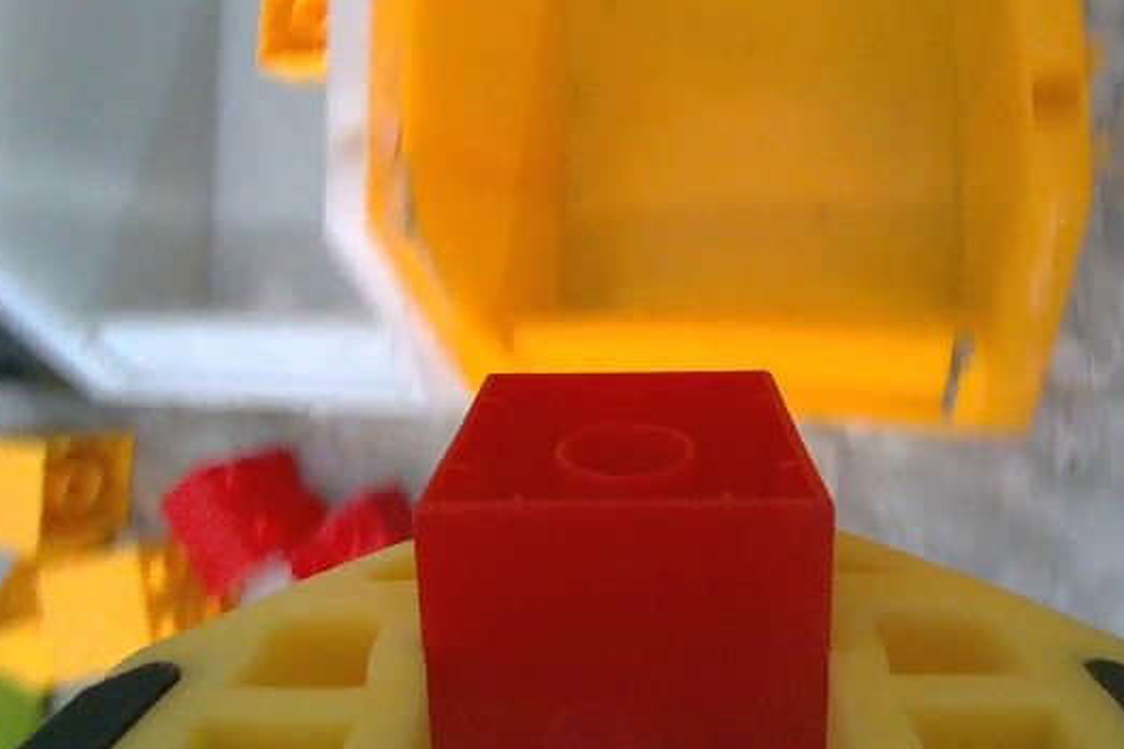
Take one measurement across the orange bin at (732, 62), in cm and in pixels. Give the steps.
Actual size ≈ 12.1 cm
Edge pixels: (370, 86), (1086, 86)
Size in the image = 1086 - 370 = 716 px
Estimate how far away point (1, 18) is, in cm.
19.2
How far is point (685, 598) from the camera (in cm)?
5.4
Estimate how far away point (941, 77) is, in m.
0.20
